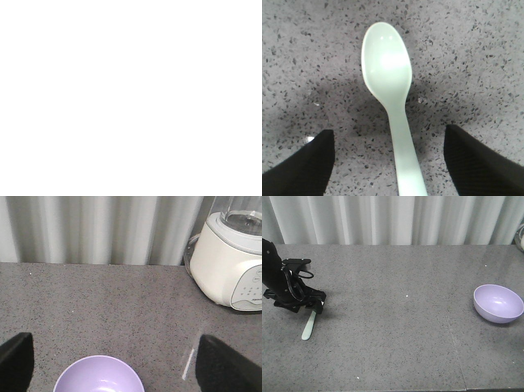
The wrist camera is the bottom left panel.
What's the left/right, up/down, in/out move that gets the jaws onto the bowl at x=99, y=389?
Move 2.8cm left, 23.0cm down and 22.6cm forward.
